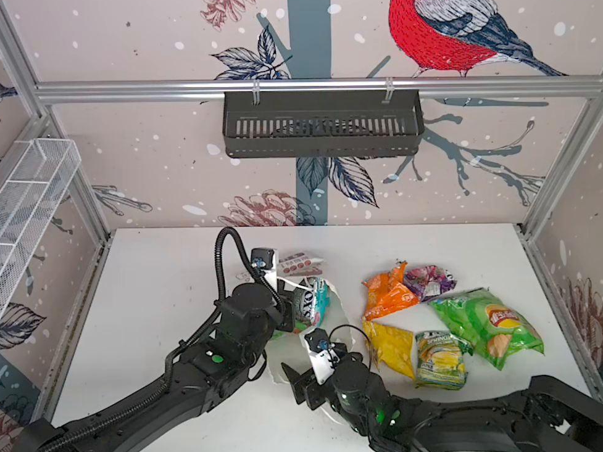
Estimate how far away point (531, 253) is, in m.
1.229
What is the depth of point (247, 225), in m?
1.257
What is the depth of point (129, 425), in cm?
48.4
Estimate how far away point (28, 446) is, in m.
0.431
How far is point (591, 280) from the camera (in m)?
1.014
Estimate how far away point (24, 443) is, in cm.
43.3
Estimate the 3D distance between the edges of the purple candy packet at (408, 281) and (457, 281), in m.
0.107
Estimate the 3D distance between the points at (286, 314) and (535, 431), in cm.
38.3
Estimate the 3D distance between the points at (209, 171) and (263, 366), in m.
0.591
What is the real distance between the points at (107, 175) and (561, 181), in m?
1.139
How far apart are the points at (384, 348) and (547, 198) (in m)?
0.640
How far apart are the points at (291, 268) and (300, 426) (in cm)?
32.3
